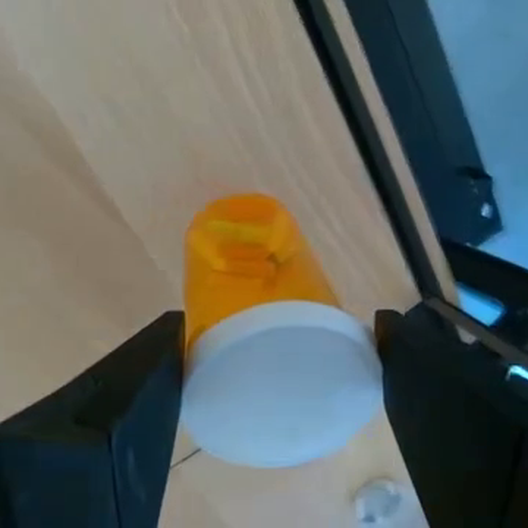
I'm curious how wide the white cap near column 282, row 389 is.
about 0.041 metres
Tell me the distance from the viewpoint to the white cap near column 282, row 389.
about 0.096 metres
